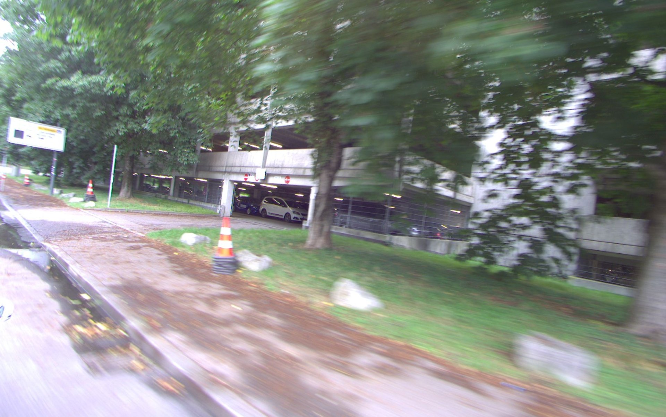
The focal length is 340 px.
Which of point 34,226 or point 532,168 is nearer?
point 532,168

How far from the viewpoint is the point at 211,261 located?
24.2 feet

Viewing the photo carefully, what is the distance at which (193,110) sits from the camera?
307 inches

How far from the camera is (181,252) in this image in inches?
323

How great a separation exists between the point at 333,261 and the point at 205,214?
45.1 feet

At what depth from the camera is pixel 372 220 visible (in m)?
13.3

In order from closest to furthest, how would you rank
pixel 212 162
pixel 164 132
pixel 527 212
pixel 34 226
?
1. pixel 527 212
2. pixel 34 226
3. pixel 164 132
4. pixel 212 162

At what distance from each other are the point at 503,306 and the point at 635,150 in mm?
3060

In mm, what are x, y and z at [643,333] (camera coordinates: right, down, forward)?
(4457, 1606, 4936)

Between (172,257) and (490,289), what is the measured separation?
704 centimetres

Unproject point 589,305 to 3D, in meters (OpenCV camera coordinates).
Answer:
(5.15, 1.70, 6.92)

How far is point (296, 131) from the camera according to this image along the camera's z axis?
939 centimetres

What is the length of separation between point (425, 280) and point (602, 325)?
124 inches

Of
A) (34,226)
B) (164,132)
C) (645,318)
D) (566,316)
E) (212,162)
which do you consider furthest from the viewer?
(212,162)

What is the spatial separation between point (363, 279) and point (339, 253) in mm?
2120

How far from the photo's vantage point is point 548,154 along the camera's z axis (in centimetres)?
705

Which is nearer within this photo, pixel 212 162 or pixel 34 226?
pixel 34 226

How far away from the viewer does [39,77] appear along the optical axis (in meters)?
15.6

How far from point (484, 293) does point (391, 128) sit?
4982 mm

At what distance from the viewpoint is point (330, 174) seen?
913 cm

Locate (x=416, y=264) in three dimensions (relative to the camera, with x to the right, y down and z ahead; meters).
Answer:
(2.16, 1.17, 9.02)

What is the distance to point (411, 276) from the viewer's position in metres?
7.75

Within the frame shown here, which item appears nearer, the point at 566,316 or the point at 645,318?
the point at 645,318
